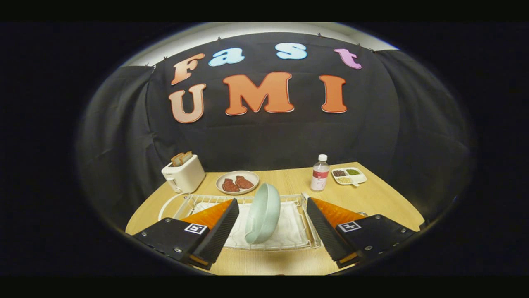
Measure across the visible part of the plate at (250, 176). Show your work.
True size ≈ 20.3 cm
Opposite edges: (216, 186), (259, 178)
Size in the image = √((259 - 216)² + (186 - 178)²) = 44 px
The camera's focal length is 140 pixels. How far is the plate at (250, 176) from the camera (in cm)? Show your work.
Depth = focal length · true size / size in the image = 140 · 20.3 / 44 = 64.6 cm
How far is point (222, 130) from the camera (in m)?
0.69
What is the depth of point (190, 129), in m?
0.70
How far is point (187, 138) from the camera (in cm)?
72.2
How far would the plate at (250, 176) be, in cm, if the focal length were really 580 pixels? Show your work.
Depth = focal length · true size / size in the image = 580 · 20.3 / 44 = 267.6 cm
